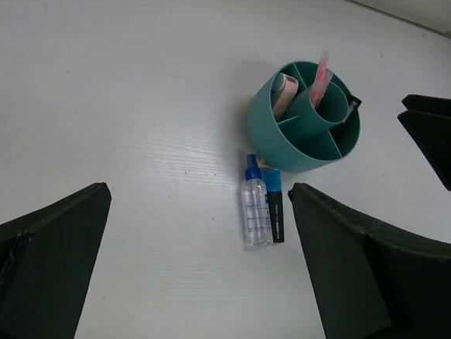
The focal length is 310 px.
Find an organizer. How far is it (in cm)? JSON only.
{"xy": [288, 148], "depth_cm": 39.4}
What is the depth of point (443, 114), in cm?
31.4
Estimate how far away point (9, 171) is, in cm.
35.2
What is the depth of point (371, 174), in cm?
54.1
